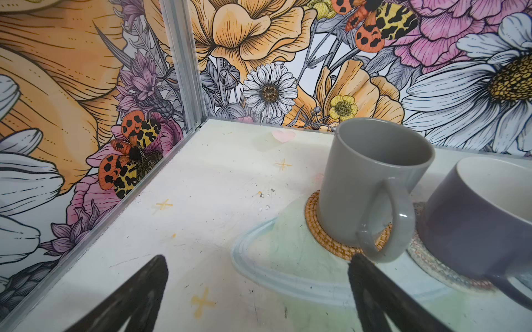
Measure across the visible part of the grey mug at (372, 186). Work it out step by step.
Real size ~ 13.1 cm
Endpoints: (356, 246), (391, 122)
Size in pixels = sqrt((391 - 356)**2 + (246 - 122)**2) = 129 px
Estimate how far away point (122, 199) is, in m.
0.33
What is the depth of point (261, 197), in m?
0.28
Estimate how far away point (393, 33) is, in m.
0.33
